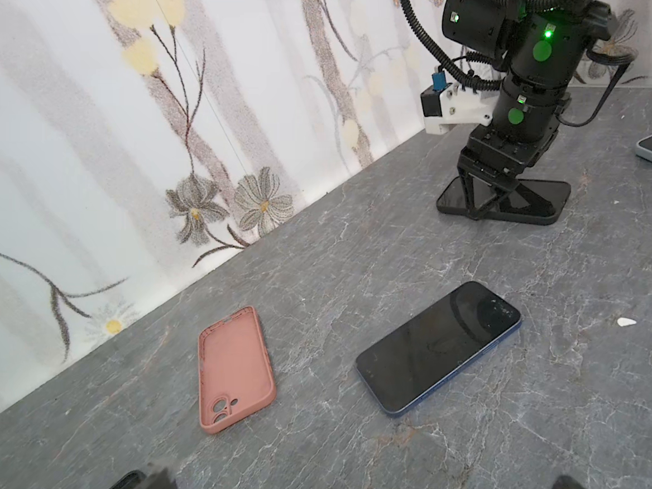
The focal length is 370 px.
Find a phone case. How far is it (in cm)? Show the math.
Position in the image: (238, 389)
Edge pixels: (199, 378), (269, 359)
Size in the image = √((269 - 199)² + (378 - 359)²) = 73 px
Actual size ≈ 8.2 cm
Distance from the camera = focal length · actual size / size in the image = 370 · 8.2 / 73 = 41.6 cm
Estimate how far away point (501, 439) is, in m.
0.268
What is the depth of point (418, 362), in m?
0.327
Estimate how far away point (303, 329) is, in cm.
41.7
